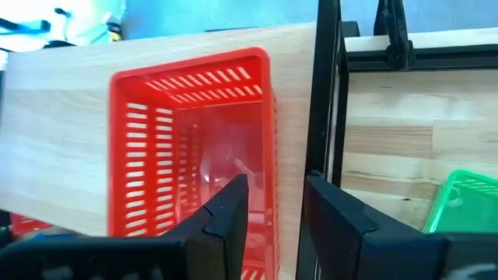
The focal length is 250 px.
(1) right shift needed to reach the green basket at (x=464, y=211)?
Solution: Yep
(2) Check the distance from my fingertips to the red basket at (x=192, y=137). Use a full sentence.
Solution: The distance separating the red basket at (x=192, y=137) from the fingertips is 11.7 centimeters.
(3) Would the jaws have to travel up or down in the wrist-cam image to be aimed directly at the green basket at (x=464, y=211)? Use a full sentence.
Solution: The gripper, to aim squarely at the green basket at (x=464, y=211), must move in the image down.
